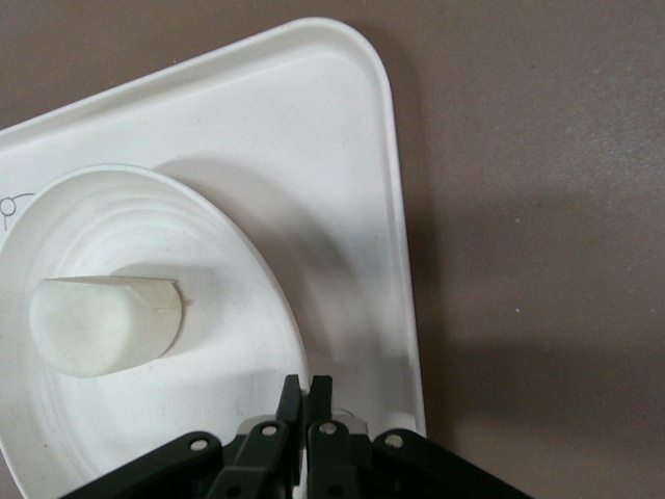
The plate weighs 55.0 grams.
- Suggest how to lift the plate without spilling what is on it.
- Grip the rim and keep it level.
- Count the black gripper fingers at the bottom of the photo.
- There are two black gripper fingers.
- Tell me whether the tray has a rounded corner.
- Yes, it does.
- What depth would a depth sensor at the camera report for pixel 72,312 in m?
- 0.161 m
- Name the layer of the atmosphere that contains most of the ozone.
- The stratosphere.
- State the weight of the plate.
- The plate weighs 55.0 grams.
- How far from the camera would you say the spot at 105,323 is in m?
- 0.160 m
